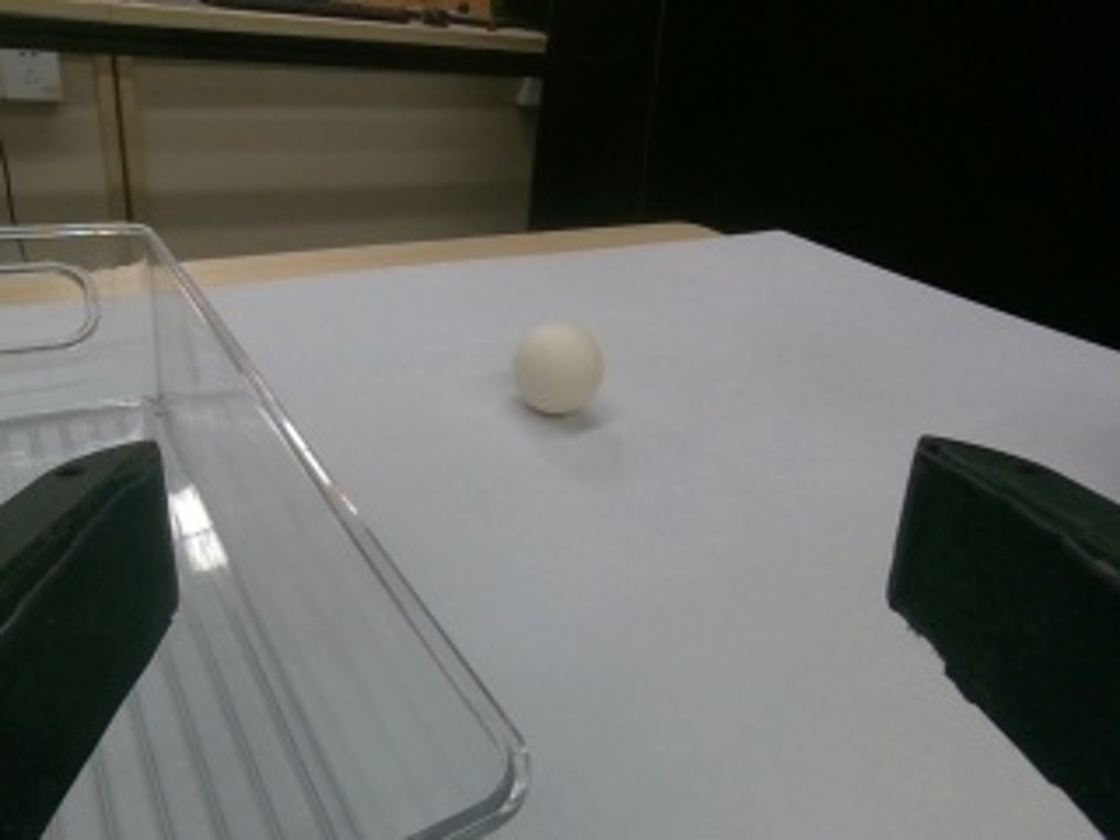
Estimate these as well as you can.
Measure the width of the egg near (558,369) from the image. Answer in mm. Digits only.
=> 39
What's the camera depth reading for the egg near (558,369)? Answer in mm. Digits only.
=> 320
